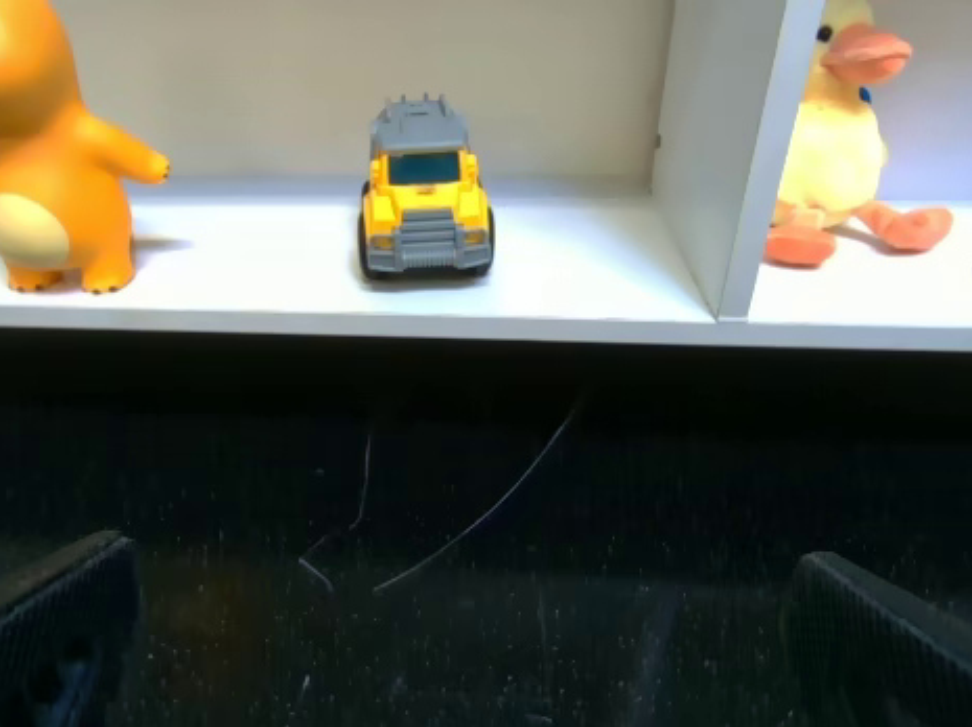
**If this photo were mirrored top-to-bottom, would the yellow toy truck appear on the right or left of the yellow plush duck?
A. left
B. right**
A

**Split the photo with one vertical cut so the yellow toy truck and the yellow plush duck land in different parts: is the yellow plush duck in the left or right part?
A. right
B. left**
A

